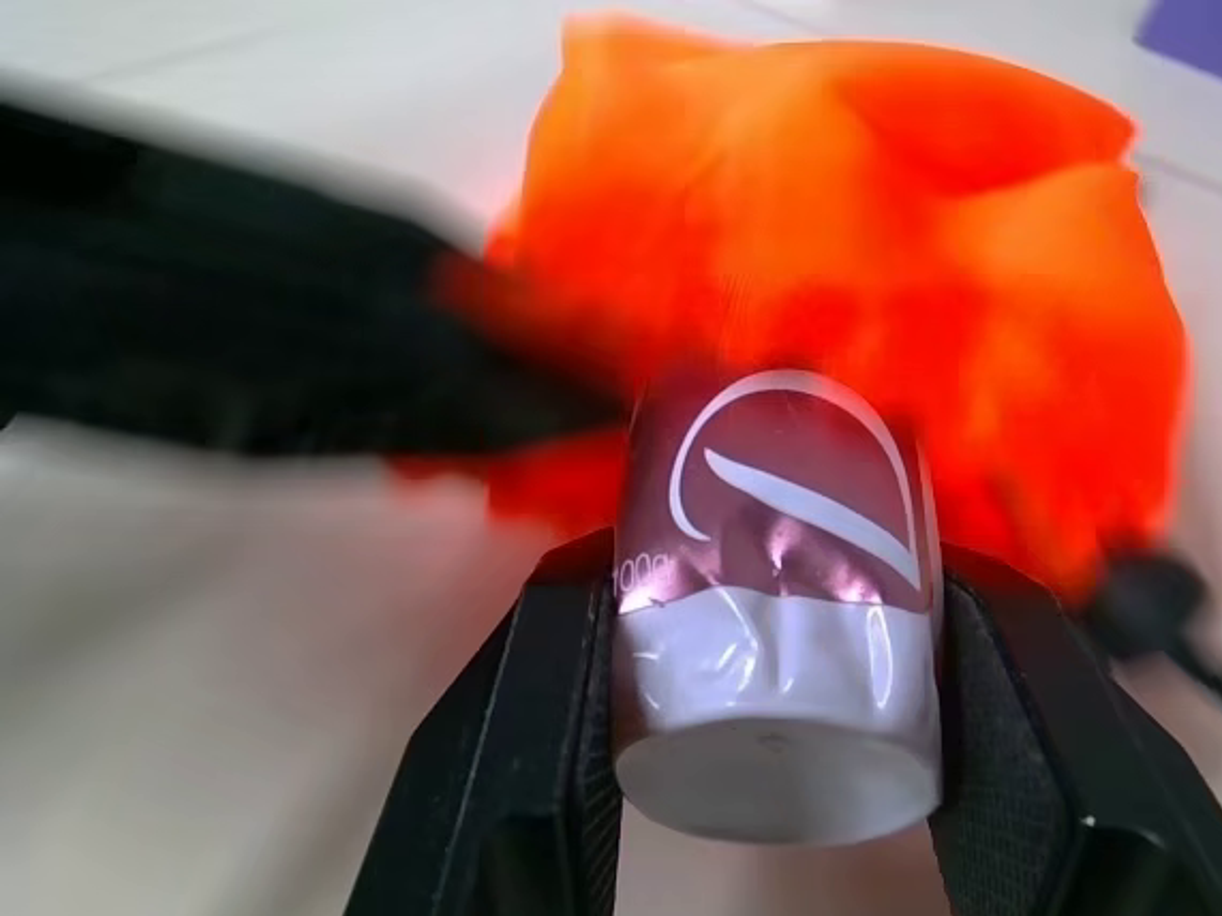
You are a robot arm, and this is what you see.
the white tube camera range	2.6 inches.
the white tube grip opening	1.1 inches.
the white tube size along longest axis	1.7 inches.
